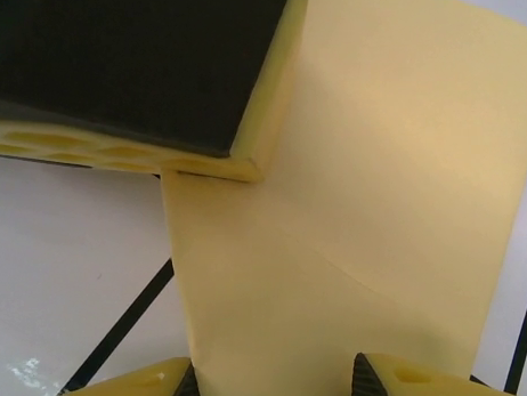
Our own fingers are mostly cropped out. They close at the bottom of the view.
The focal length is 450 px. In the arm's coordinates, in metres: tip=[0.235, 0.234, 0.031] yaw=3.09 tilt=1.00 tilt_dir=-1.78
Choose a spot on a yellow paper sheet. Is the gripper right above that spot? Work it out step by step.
Yellow paper sheet: at (367, 243)
Where the gripper would land: (263, 392)
Error right in the image ≈ 0.032 m
Error up in the image ≈ 0.042 m
Image right, in the arm's axes = (cos(yaw), sin(yaw)) = (cos(3.09), sin(3.09)) = (-0.999, 0.052)
Image up, in the arm's axes = (-sin(yaw), cos(yaw)) = (-0.052, -0.999)
Move = error right · image right + error up · image up = 0.032 · (-0.999, 0.052) + 0.042 · (-0.052, -0.999) = (-0.034, -0.040) m
New position = tip + move = (0.235, 0.234) + (-0.034, -0.040) = (0.201, 0.194) m
Length of the move = √((-0.034)² + (-0.040)²) = 0.052 m
Lined up (within 0.02 m)? 0.052 ≥ 0.02, so no
